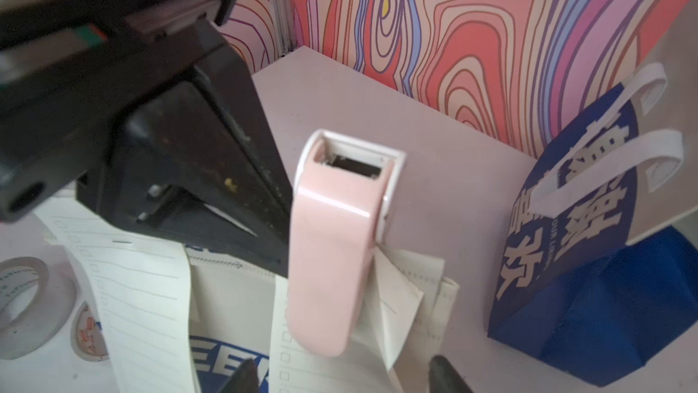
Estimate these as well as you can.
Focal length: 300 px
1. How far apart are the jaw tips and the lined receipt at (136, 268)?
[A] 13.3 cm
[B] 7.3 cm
A
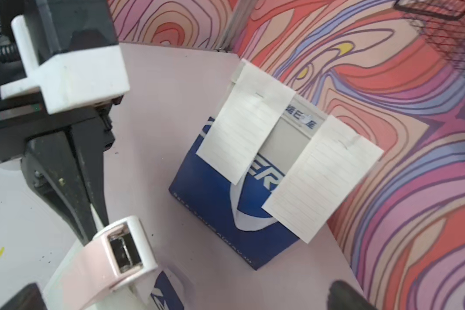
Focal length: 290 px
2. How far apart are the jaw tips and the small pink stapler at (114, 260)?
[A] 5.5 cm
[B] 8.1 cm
A
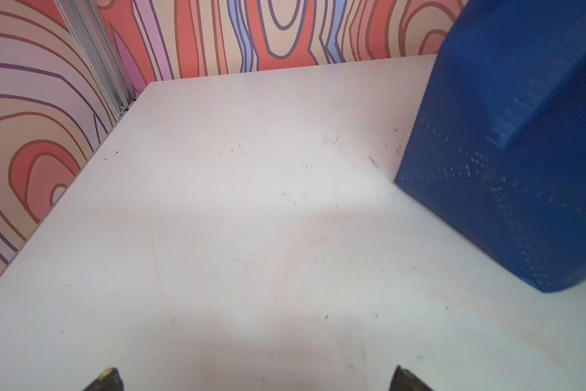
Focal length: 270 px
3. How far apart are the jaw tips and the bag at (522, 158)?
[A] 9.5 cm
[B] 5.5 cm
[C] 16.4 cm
C
